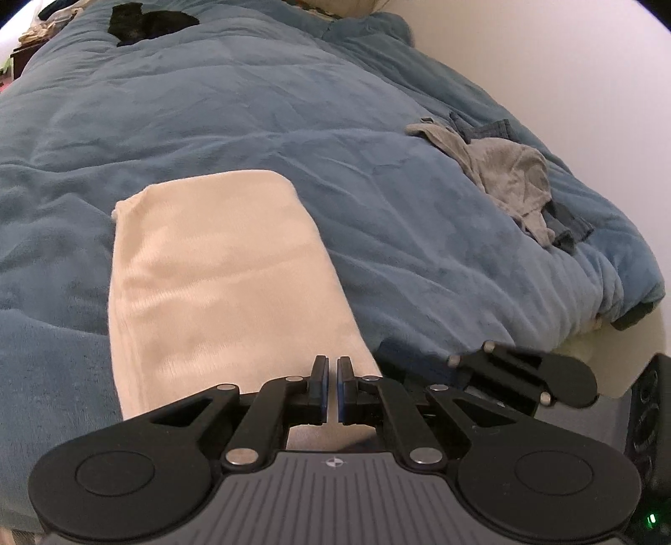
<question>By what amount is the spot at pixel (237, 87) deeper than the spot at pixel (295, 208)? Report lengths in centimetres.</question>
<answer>approximately 15.0 centimetres</answer>
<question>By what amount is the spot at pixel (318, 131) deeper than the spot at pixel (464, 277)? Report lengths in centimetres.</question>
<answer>approximately 7.2 centimetres</answer>
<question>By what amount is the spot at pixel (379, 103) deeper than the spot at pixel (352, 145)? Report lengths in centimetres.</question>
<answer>approximately 9.2 centimetres</answer>
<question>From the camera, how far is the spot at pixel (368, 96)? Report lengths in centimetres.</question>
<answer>approximately 42.3 centimetres</answer>
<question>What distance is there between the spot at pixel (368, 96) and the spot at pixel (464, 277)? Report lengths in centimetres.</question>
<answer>approximately 34.6 centimetres</answer>
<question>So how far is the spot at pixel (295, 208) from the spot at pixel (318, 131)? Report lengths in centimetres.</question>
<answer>approximately 17.3 centimetres</answer>
